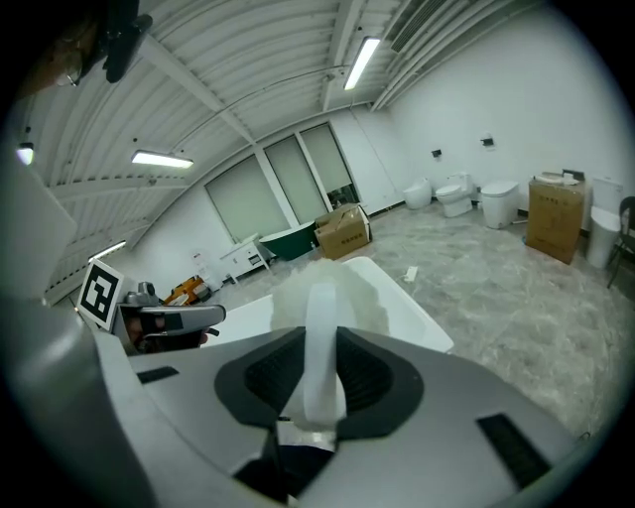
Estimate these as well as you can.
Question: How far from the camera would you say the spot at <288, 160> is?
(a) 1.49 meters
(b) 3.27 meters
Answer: (b) 3.27 meters

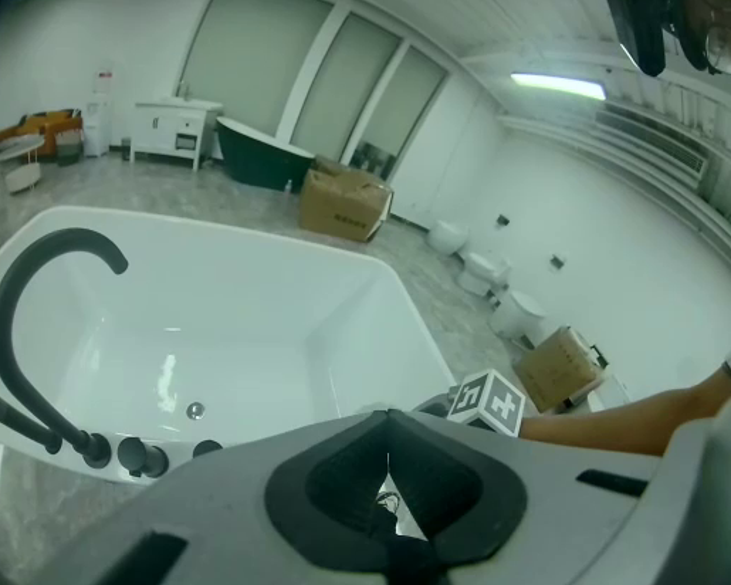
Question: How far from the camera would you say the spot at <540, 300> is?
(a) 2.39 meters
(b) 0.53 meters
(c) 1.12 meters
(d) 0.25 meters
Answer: (a) 2.39 meters

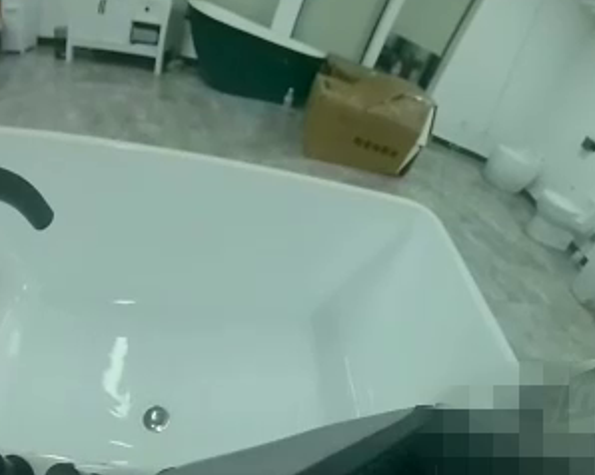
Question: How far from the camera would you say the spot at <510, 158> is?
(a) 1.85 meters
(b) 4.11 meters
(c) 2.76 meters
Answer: (c) 2.76 meters

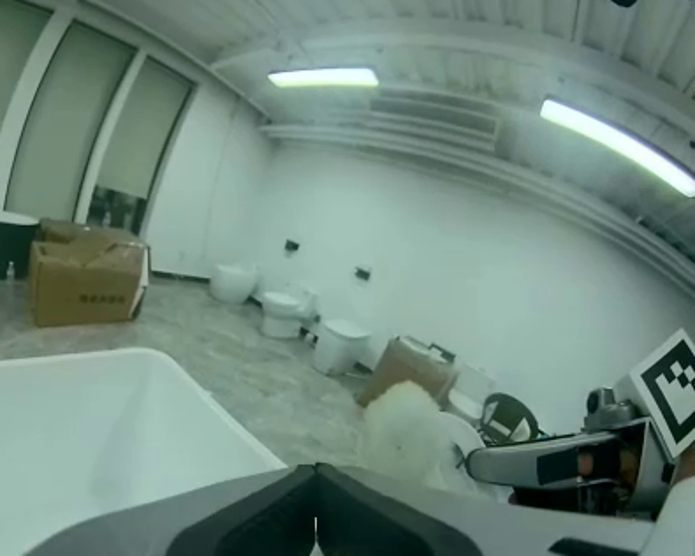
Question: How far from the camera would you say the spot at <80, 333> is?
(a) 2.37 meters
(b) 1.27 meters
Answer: (b) 1.27 meters

